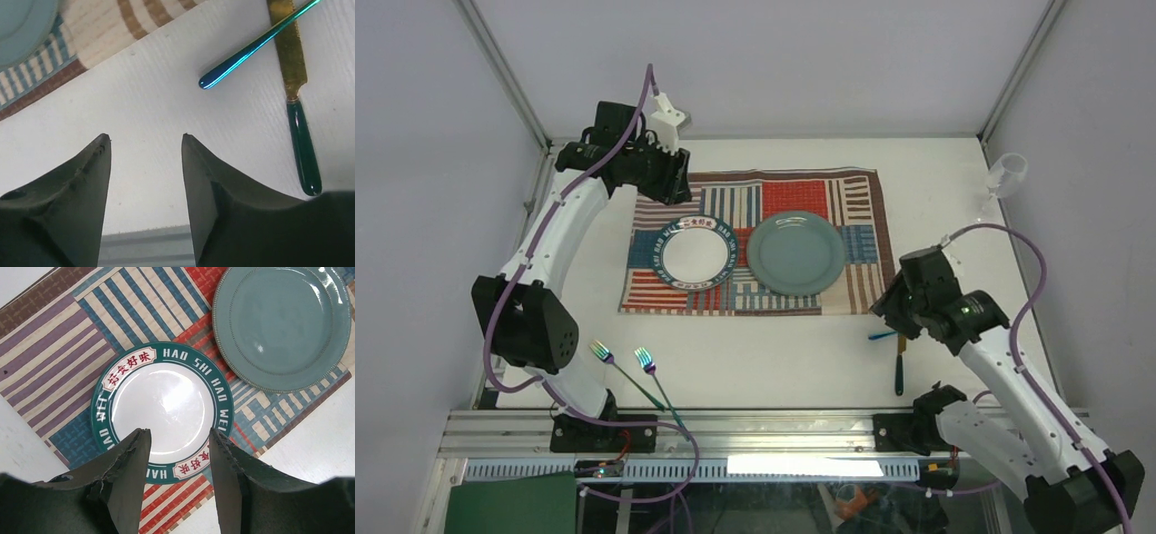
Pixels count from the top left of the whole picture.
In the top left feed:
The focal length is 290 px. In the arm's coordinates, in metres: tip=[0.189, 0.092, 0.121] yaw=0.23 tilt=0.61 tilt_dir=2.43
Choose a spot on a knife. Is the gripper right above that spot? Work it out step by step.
Knife: at (295, 77)
Spot straight below the gripper: (197, 80)
Gap right in the image ≈ 0.071 m
Gap up in the image ≈ 0.011 m
Image right, in the arm's axes = (cos(yaw), sin(yaw)) = (cos(0.23), sin(0.23)) = (0.974, 0.228)
Image up, in the arm's axes = (-sin(yaw), cos(yaw)) = (-0.228, 0.974)
Move = gap right × image right + gap up × image up = 0.071 × (0.974, 0.228) + 0.011 × (-0.228, 0.974) = (0.067, 0.027) m
New position = tip + move = (0.189, 0.092) + (0.067, 0.027) = (0.256, 0.119) m
Length of the move = √(0.067² + 0.027²) = 0.072 m
Lined up (within 0.02 m)? 0.072 ≥ 0.02, so no
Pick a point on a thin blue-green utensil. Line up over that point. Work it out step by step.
Thin blue-green utensil: at (276, 28)
Spot straight below the gripper: (197, 80)
Gap right in the image ≈ 0.054 m
Gap up in the image ≈ 0.045 m
Image right, in the arm's axes = (cos(yaw), sin(yaw)) = (cos(0.23), sin(0.23)) = (0.974, 0.228)
Image up, in the arm's axes = (-sin(yaw), cos(yaw)) = (-0.228, 0.974)
Move = gap right × image right + gap up × image up = 0.054 × (0.974, 0.228) + 0.045 × (-0.228, 0.974) = (0.042, 0.056) m
New position = tip + move = (0.189, 0.092) + (0.042, 0.056) = (0.231, 0.148) m
Length of the move = √(0.042² + 0.056²) = 0.070 m
Lined up to begin with (within 0.02 m)? 0.070 ≥ 0.02, so no
